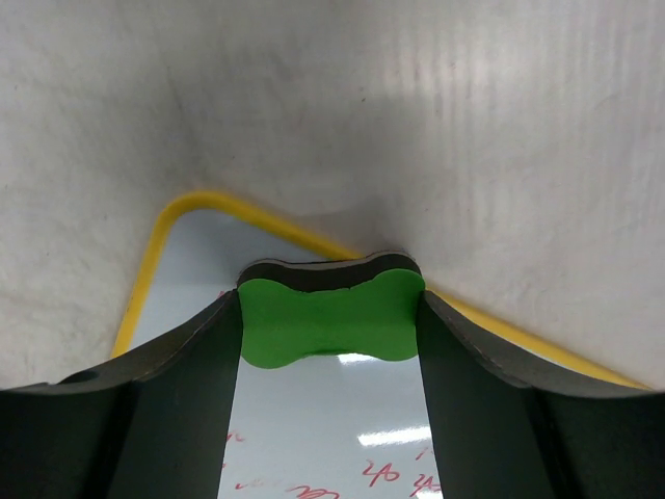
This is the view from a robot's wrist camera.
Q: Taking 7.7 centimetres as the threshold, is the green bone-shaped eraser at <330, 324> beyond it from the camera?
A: yes
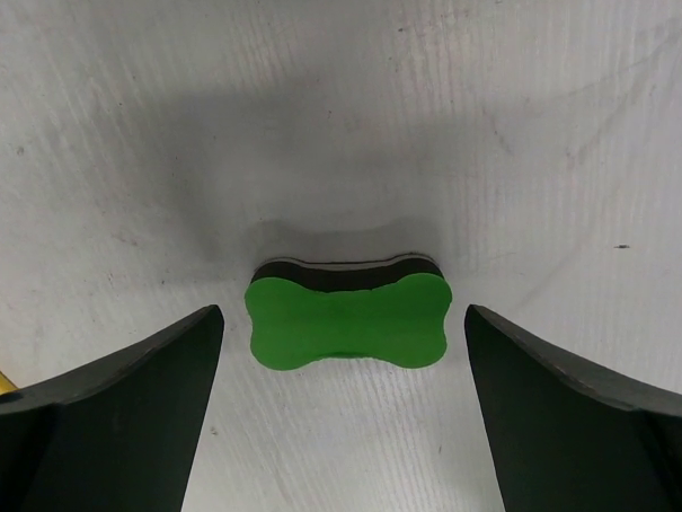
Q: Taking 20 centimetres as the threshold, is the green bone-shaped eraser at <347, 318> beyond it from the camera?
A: no
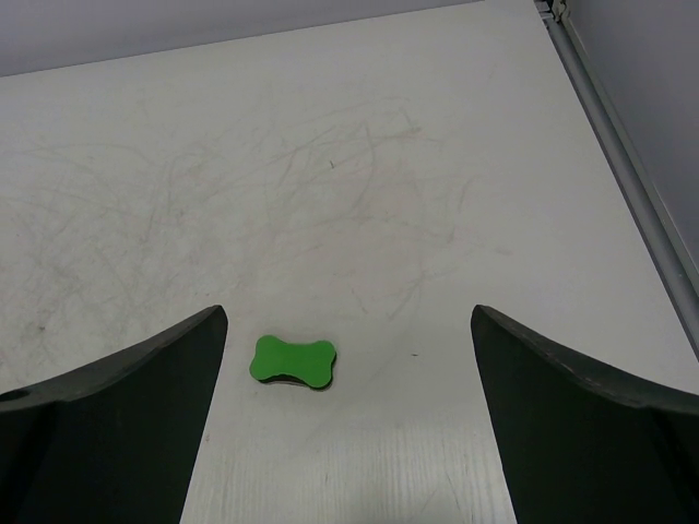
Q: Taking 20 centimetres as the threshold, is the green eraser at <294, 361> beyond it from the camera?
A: yes
